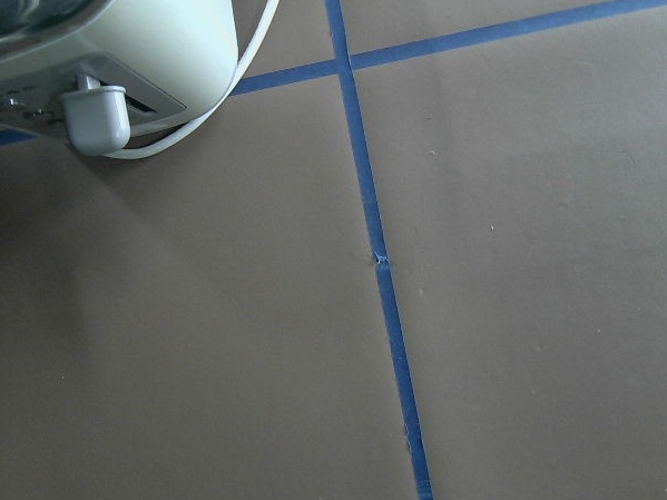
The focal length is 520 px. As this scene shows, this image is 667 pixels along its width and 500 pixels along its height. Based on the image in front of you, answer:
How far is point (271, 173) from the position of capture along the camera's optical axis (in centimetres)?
35.0

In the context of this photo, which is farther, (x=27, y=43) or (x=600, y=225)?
(x=600, y=225)

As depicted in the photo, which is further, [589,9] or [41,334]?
[41,334]

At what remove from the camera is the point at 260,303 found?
1.163ft

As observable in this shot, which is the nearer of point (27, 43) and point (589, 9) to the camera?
point (27, 43)

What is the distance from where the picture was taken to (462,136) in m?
0.344

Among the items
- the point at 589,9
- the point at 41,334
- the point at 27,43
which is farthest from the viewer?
the point at 41,334

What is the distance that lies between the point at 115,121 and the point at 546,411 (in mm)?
315

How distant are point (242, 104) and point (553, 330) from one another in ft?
0.846

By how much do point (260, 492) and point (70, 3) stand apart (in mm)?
316

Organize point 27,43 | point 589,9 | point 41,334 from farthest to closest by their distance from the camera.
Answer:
1. point 41,334
2. point 589,9
3. point 27,43

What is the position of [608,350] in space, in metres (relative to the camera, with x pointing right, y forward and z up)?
(0.183, 0.346, -0.067)

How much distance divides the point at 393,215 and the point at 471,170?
0.194 feet

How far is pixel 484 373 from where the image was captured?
0.350 meters

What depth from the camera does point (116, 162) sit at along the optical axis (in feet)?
1.161

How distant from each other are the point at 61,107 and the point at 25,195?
0.574 feet

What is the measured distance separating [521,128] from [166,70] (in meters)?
0.225

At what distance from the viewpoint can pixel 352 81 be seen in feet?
1.133

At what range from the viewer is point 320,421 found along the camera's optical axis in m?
0.356

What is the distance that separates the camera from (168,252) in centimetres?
35.5

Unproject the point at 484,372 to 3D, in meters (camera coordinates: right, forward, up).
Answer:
(0.102, 0.350, -0.082)

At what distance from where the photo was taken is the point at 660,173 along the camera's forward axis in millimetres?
340

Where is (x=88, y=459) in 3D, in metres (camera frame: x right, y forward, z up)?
(-0.174, 0.364, -0.148)
